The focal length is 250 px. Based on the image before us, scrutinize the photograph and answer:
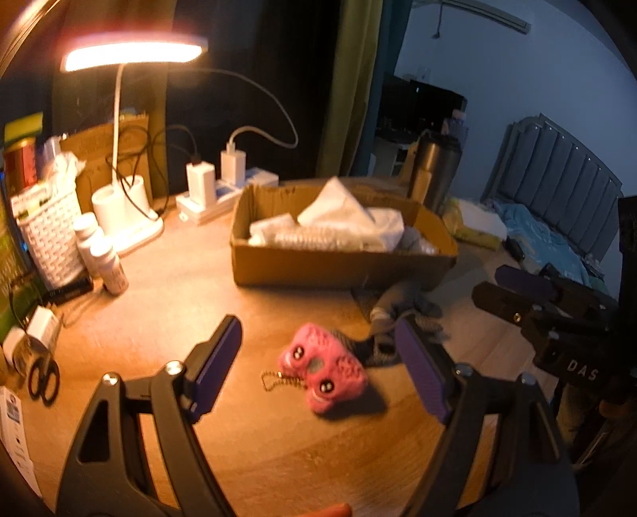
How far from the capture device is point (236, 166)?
1.245 feet

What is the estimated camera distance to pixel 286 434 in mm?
152

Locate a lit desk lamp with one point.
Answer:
(131,52)

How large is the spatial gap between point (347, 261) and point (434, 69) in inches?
82.80

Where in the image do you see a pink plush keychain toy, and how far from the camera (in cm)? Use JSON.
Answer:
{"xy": [325, 372], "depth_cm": 17.1}

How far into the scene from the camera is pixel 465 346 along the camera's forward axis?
0.763ft

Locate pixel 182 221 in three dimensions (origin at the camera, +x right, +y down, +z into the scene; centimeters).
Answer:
(-21.2, -5.7, 34.2)

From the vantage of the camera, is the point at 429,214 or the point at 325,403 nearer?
the point at 325,403

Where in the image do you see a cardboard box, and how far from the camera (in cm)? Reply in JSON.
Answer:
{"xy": [339, 271], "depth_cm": 25.1}

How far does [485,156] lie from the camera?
153.0 cm

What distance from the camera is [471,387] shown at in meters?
0.059

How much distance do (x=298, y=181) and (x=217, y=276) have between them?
1.020ft

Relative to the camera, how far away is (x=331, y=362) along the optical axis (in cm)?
17.5

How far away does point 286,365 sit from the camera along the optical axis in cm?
18.8

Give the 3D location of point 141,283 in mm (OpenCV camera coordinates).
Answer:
(-208, 31, 236)

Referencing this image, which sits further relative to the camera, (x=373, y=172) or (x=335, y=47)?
(x=373, y=172)

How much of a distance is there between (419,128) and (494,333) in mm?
1717

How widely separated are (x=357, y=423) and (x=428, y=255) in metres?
0.180

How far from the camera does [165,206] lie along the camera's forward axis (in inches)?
13.48

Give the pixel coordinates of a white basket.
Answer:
[52, 238]

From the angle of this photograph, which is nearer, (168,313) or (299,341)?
(299,341)
